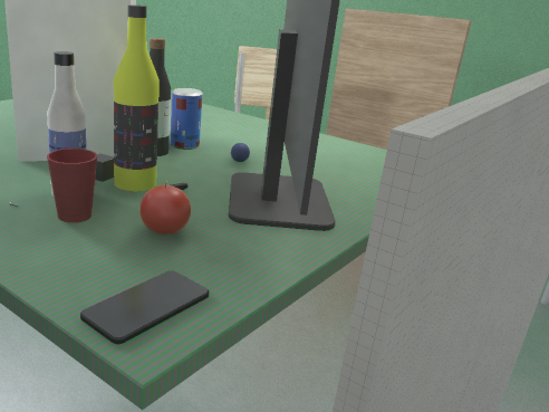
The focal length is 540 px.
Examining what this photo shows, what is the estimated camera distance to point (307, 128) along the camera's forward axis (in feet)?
2.09

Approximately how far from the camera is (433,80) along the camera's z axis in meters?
2.73

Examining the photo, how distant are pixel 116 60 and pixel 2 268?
0.50 metres

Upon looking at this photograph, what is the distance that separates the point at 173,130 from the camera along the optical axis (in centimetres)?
116.4

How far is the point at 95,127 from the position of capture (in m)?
1.03

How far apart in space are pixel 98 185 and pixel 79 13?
12.26 inches

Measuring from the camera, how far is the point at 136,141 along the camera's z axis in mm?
893

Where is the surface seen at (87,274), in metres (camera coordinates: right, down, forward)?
(-0.235, 0.086, 0.659)

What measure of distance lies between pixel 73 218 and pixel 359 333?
57.6 cm

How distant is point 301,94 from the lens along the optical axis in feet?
2.37

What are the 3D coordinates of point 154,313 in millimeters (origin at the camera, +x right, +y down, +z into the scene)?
(-132, 119, 588)

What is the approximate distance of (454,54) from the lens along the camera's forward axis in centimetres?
264.8

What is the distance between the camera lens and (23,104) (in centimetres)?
96.4

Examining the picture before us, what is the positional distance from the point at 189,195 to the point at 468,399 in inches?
20.40

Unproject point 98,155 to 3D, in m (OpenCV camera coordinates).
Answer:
(-0.322, -0.093, 0.966)

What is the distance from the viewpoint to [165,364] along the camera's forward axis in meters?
0.53

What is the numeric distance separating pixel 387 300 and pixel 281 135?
0.60m

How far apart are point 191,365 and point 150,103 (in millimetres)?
484
